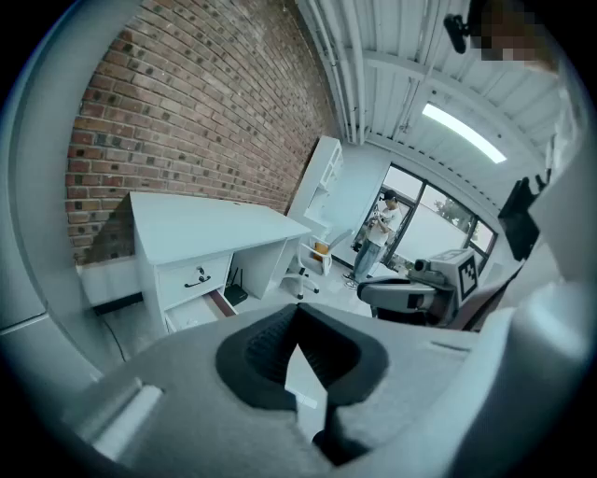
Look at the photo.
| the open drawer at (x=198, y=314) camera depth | 57 cm |
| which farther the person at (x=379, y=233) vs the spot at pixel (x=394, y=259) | The spot at pixel (x=394, y=259) |
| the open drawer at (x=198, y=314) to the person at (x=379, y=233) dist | 215 cm |
